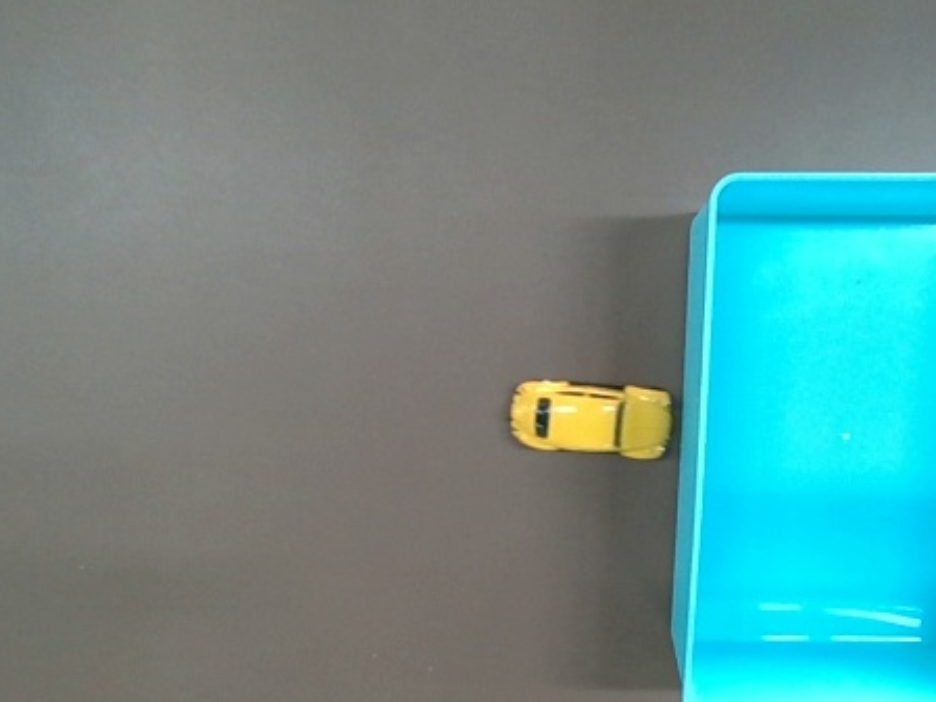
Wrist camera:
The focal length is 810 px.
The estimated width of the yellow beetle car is 43 mm.
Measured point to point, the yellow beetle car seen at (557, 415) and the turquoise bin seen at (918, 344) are 247 mm apart.
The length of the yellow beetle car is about 105 mm.
